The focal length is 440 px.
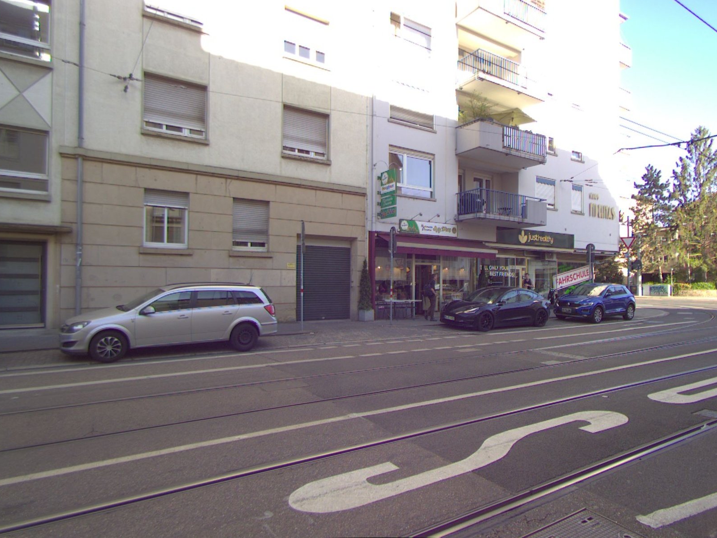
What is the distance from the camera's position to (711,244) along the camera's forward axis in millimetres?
51090

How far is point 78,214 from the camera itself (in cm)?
1218

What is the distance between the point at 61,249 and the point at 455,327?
11.4 meters

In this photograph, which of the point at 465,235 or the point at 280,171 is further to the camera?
the point at 465,235

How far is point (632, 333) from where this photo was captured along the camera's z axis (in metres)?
11.7

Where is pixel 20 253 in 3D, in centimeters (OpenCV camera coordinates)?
(-877, -38, 1204)

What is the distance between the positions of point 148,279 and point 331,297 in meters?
6.09

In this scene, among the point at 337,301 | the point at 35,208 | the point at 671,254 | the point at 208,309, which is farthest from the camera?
the point at 671,254

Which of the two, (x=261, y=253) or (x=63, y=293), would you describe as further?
(x=261, y=253)

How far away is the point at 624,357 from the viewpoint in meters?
8.07

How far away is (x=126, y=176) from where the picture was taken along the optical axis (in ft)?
41.9

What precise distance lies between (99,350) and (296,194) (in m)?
8.05

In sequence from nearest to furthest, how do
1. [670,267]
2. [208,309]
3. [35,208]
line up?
[208,309], [35,208], [670,267]

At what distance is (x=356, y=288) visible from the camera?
53.9 feet

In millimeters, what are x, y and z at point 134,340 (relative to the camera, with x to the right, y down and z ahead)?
(-4580, 1418, 9340)

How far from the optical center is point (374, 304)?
17.3 meters

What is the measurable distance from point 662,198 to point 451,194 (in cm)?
5108

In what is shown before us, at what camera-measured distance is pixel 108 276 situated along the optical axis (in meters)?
12.5

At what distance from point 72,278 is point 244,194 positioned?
5151 millimetres

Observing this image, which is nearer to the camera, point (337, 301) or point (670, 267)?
point (337, 301)

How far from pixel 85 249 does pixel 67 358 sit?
4.26 m

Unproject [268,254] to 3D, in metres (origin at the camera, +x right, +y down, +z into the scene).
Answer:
(-2.94, -0.45, 14.79)

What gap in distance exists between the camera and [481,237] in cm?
1995
